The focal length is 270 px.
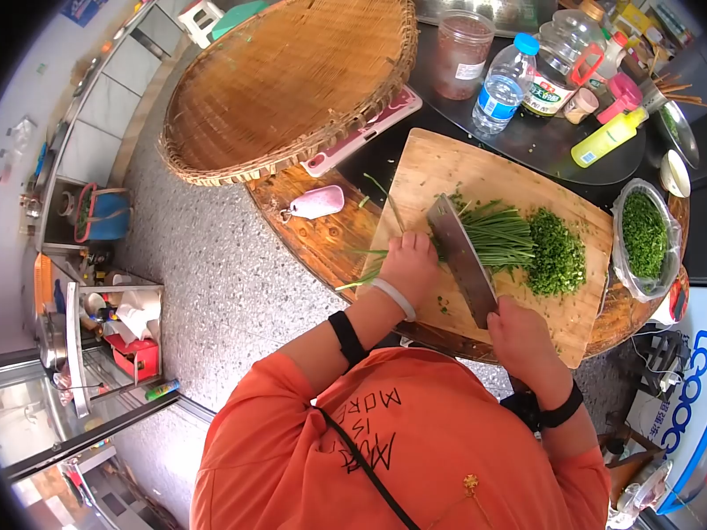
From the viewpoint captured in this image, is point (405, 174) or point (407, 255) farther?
point (405, 174)

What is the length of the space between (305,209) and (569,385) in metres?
0.46

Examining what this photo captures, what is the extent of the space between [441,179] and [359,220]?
0.495 feet

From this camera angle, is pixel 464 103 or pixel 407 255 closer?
pixel 407 255

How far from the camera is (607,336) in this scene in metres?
0.36

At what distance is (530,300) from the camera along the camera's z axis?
37.4cm

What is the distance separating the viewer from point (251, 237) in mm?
1369

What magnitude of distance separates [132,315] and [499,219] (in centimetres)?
176.9

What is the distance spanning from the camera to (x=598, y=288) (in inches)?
13.77

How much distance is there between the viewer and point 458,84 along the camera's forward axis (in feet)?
1.24

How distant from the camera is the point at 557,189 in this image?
1.176 feet

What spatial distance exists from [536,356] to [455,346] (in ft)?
0.62

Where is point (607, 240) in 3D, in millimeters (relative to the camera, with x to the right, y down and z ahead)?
(482, -57, 348)

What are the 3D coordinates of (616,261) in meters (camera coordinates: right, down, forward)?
(0.491, -0.017, 0.329)

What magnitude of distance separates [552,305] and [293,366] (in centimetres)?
41.5

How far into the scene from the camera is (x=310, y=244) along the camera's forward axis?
0.46 meters

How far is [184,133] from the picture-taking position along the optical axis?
46.9 centimetres

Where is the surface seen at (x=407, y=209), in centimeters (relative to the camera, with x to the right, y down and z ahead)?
(8.2, -8.7, 41.1)

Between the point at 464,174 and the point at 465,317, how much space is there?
0.23 meters

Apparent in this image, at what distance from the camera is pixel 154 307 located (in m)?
1.37
